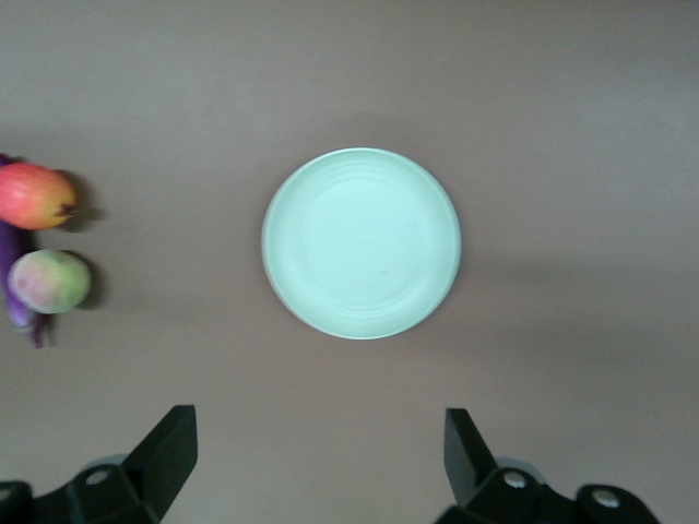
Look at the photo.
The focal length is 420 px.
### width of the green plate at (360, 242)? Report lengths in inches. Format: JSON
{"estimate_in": 9.1}

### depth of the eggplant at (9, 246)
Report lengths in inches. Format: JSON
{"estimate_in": 20.5}

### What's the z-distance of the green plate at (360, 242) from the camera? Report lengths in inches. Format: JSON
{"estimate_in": 20.1}

